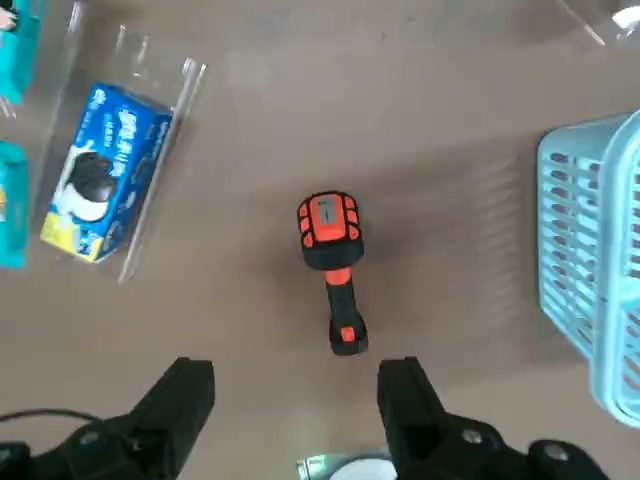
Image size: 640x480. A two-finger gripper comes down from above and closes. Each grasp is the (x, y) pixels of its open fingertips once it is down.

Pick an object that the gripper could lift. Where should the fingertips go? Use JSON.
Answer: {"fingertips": [[294, 238], [369, 233]]}

